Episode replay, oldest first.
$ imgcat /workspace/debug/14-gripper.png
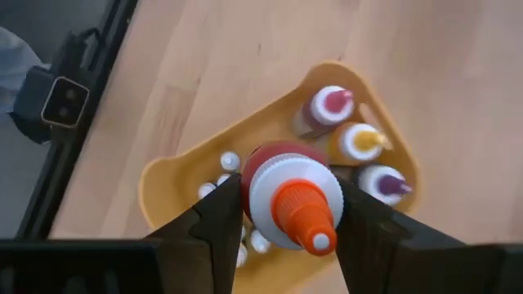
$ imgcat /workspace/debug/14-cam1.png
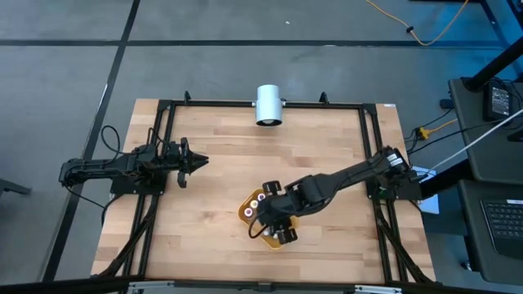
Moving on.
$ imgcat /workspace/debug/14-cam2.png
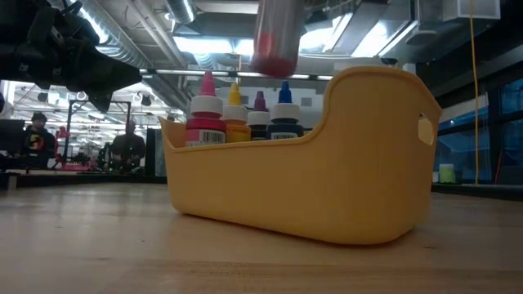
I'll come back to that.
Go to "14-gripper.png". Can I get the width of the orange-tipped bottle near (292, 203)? 3.1 cm
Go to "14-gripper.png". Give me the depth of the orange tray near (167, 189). 24.3 cm
